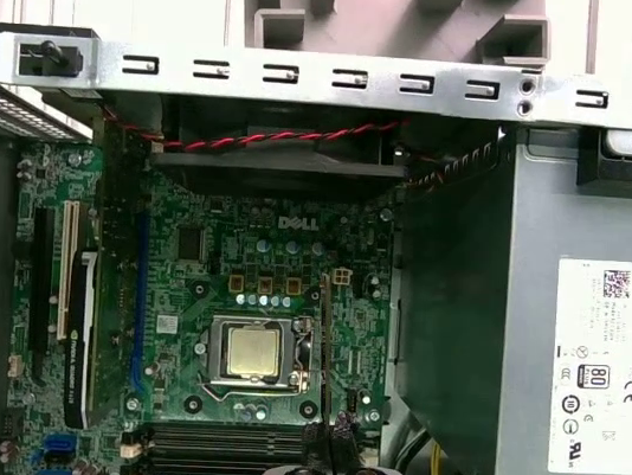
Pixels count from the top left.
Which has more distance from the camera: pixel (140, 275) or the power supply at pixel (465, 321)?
pixel (140, 275)
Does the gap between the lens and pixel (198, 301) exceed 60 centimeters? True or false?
false
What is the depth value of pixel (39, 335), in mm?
about 284 millimeters
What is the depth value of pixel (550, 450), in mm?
about 168 millimeters
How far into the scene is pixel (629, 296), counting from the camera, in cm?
about 17.3 centimeters
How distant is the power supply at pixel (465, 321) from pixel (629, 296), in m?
about 0.061 meters
